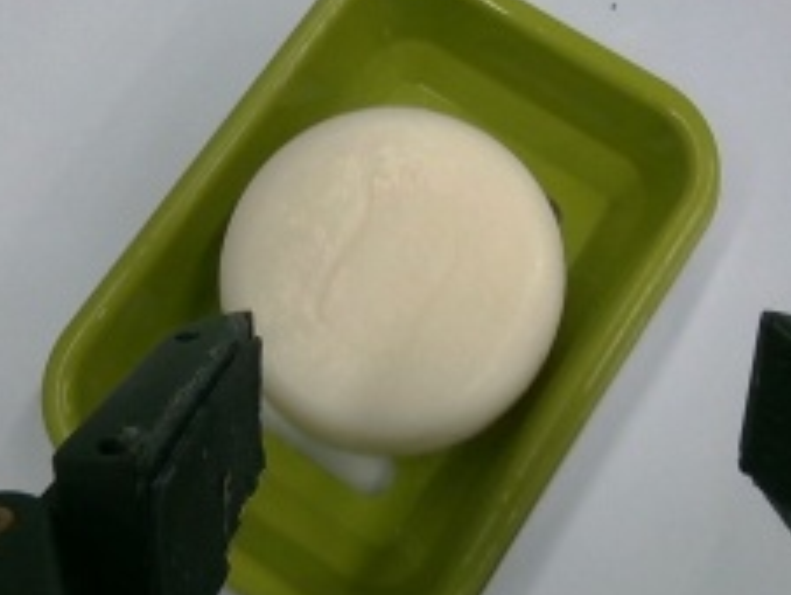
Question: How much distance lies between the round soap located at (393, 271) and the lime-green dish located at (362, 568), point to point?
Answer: ~6.5 cm

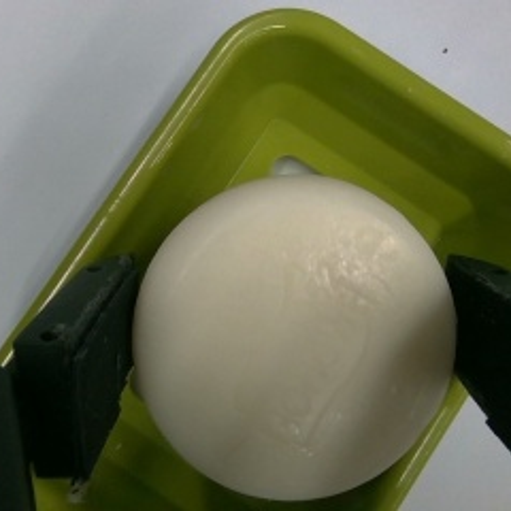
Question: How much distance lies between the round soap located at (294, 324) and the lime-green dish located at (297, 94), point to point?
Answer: ~7.8 cm

